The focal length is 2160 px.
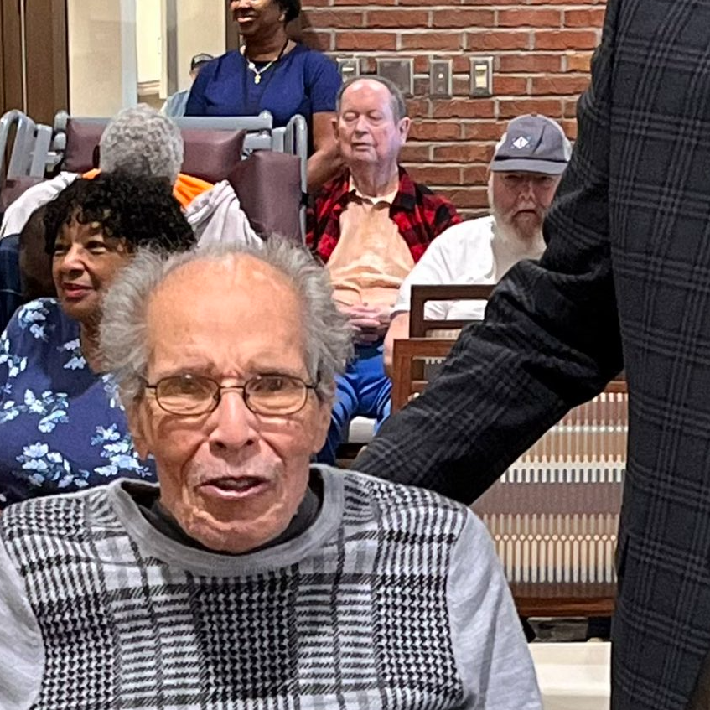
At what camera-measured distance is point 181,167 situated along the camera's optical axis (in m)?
4.91

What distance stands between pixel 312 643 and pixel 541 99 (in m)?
4.97

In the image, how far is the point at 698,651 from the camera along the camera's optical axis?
1.63 meters

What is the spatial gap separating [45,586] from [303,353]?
0.29m

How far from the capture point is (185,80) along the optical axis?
6989 millimetres

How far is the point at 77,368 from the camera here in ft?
11.4

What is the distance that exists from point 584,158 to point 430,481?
316 mm

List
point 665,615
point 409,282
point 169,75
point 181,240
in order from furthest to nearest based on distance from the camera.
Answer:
point 169,75
point 409,282
point 181,240
point 665,615

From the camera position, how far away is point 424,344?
3408 millimetres

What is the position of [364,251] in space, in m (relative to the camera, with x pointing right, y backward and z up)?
(0.02, -5.40, 0.26)

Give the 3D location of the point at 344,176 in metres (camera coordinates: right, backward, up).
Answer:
(-0.03, -5.56, 0.46)

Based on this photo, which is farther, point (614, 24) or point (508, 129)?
point (508, 129)

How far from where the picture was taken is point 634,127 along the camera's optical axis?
5.58 feet

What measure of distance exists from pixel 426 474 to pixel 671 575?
0.95 feet

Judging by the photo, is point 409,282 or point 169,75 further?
point 169,75

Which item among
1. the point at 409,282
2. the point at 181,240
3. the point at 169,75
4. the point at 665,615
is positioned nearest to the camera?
the point at 665,615

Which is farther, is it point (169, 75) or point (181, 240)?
point (169, 75)

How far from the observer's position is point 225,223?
4.55 m

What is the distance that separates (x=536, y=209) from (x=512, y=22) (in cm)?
185

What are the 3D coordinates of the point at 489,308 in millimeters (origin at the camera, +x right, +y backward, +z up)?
(119, -1901, 41)

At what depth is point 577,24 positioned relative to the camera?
657cm

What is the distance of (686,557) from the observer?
164 centimetres

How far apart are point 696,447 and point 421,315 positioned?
228 centimetres
